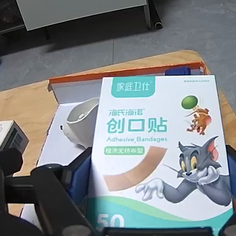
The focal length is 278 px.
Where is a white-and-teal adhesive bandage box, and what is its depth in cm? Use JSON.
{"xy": [161, 144], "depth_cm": 12.3}
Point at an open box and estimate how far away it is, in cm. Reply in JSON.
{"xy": [81, 79], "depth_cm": 38.2}
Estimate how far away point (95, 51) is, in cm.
131.7
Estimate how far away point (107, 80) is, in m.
0.149
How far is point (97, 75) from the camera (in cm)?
38.1
